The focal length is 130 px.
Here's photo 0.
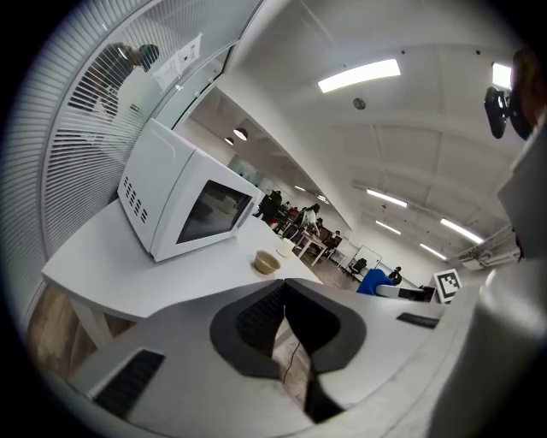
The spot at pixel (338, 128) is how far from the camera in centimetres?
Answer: 264.7
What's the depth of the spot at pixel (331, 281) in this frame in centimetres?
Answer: 331.8
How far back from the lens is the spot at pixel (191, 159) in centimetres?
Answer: 17.8
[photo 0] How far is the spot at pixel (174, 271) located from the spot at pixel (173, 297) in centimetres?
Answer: 6.8
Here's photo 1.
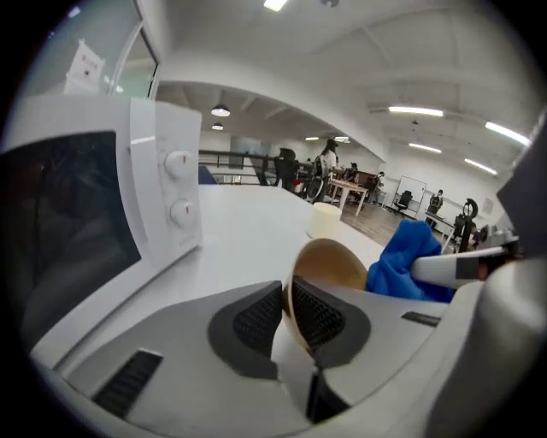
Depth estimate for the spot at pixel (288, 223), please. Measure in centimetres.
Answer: 40.8
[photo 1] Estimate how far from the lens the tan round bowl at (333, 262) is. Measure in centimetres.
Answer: 14.0
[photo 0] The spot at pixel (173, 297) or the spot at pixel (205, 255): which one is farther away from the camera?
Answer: spot at pixel (205, 255)
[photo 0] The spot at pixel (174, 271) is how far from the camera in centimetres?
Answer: 22.9
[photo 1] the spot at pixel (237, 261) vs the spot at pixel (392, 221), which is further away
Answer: spot at pixel (392, 221)
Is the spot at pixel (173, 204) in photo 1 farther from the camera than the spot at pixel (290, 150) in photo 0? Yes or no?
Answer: no
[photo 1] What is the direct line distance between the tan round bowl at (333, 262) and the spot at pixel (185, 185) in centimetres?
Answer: 23.0
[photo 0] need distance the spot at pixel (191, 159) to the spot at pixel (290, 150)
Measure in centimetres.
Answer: 297.0
